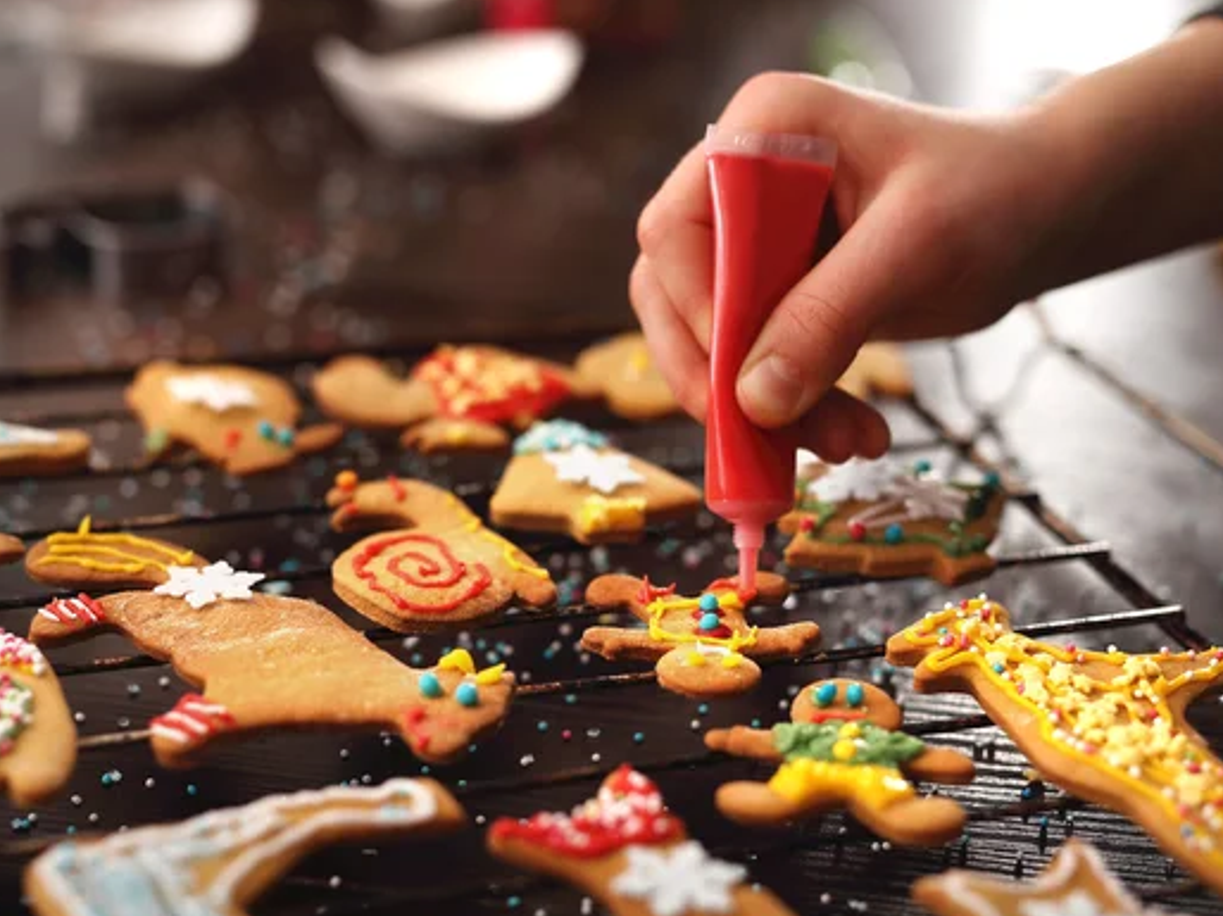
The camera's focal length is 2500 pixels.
At full length, the cookie with yellow icing near (x=845, y=767) measures close to 0.055 m.
distance from the white sugar star sprinkle near (x=679, y=881) to the cookie with yellow icing near (x=845, y=767) is roughly 0.051 m
The z-distance from the camera to the cookie with yellow icing near (x=845, y=767) is 0.507 m.
